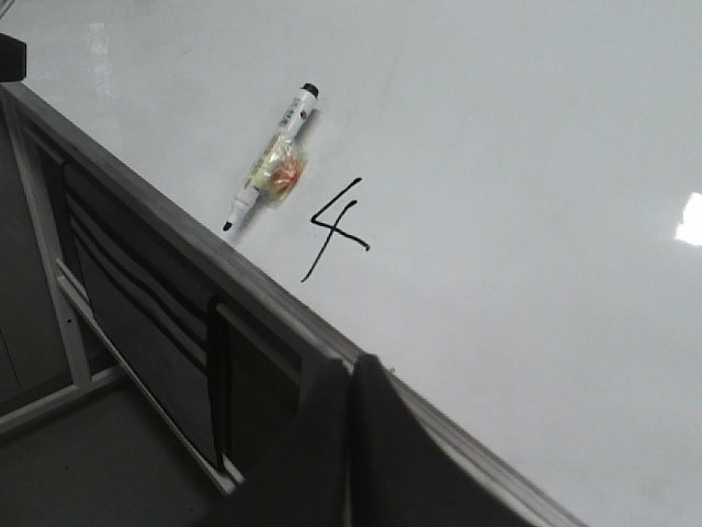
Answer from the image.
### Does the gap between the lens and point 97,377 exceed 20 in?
yes

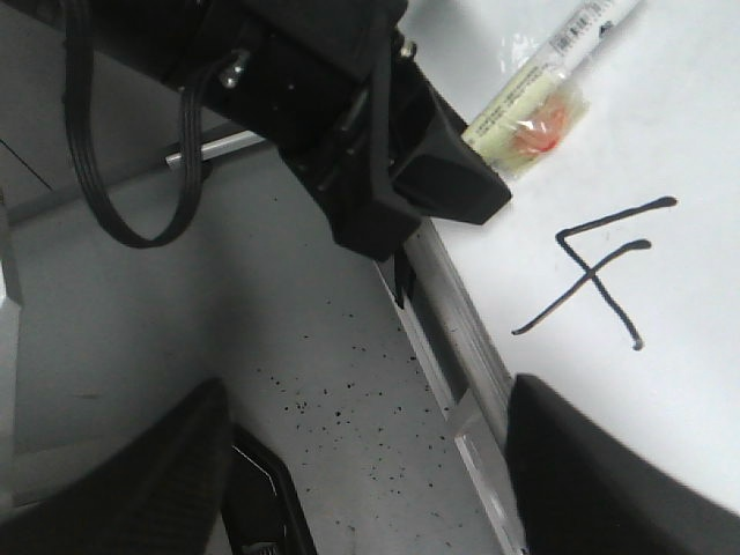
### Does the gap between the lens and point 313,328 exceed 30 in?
yes

